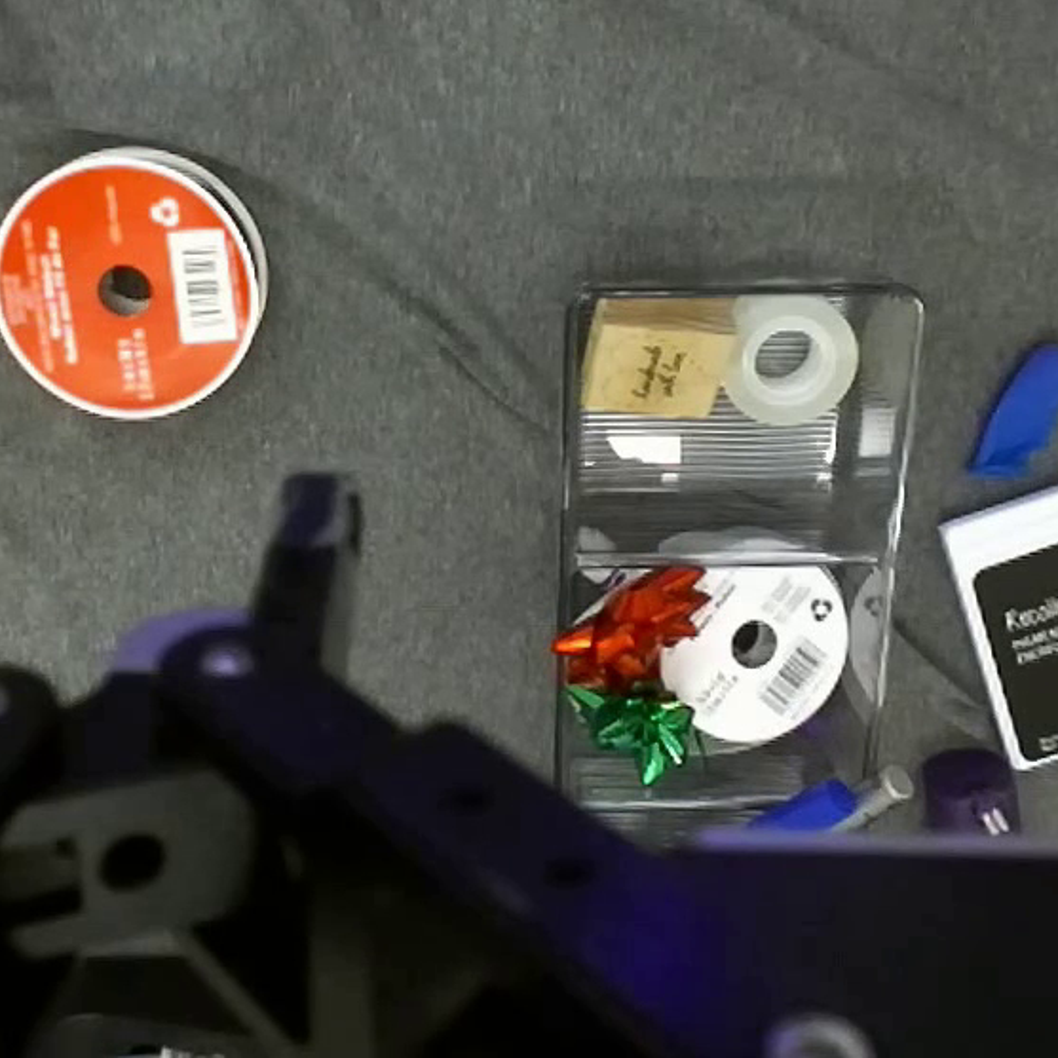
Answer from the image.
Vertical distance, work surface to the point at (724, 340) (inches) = 0.9
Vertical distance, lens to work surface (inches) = 21.0
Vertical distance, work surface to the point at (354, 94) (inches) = 0.0
